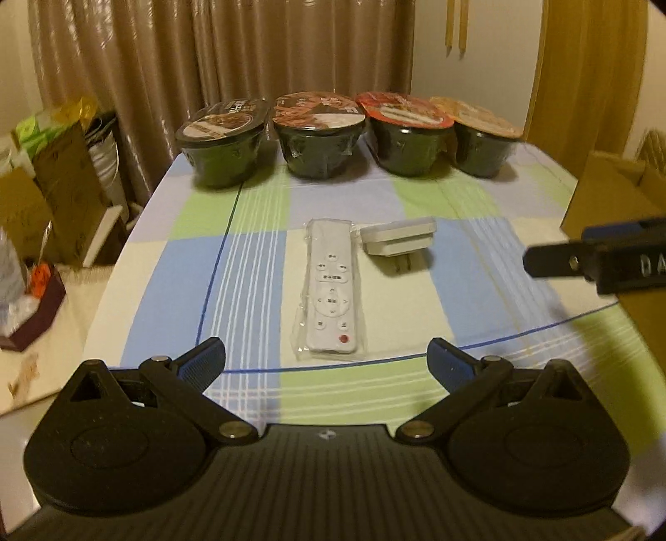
Operator: Does the white plug adapter at [398, 241] sit beyond the 400 mm mark from the camera?
Robot: No.
Operator: I need the actual distance from the point at [452, 402] to the white plug adapter at [398, 241], not the on-screen one.
Robot: 211 mm.
Operator: What's the camera's distance to the point at [264, 366]?
Robot: 229 mm.
Operator: how about the point at [583, 227], is it farther than 540 mm from the camera
Robot: No.
